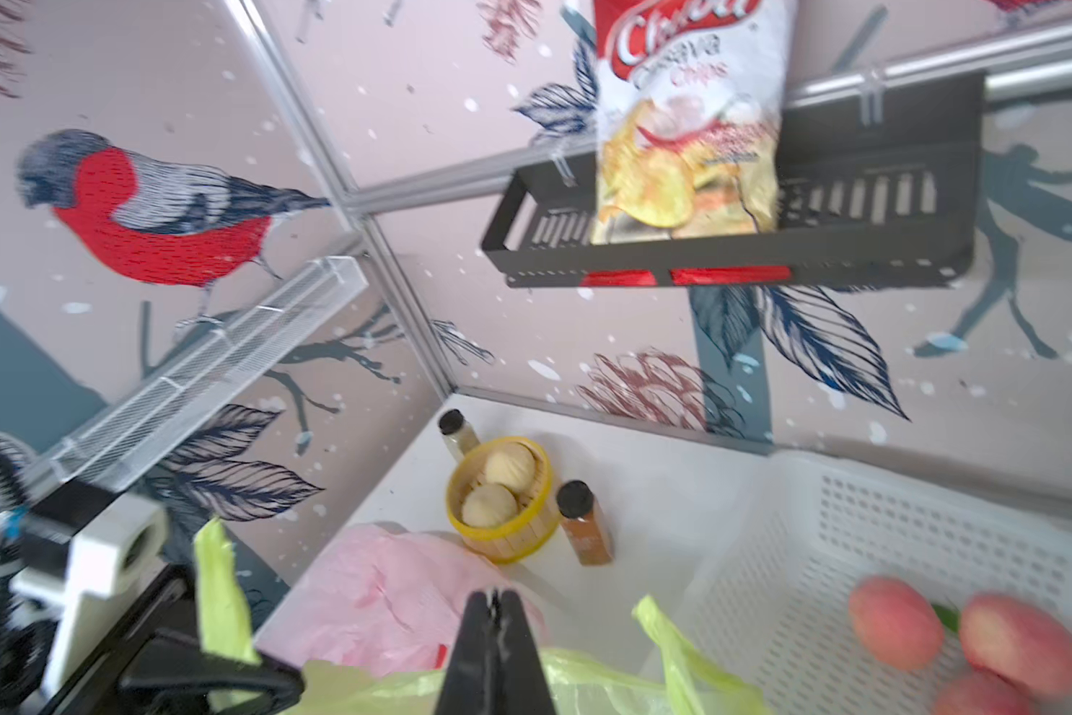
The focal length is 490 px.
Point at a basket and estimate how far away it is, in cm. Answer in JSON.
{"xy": [508, 542], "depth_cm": 64.4}
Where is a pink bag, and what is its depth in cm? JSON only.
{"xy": [368, 611], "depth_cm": 68.0}
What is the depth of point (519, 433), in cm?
85.3
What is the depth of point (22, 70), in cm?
56.7
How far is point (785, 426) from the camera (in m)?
0.653
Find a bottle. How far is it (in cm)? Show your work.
Pixel: (584, 524)
Edges: (567, 483), (600, 564)
Size in the image = √((600 - 567)² + (564 - 483)²) = 87 px
Physical size ≈ 10.9 cm
Distance from the camera = focal length · physical size / size in the image = 490 · 10.9 / 87 = 61.4 cm
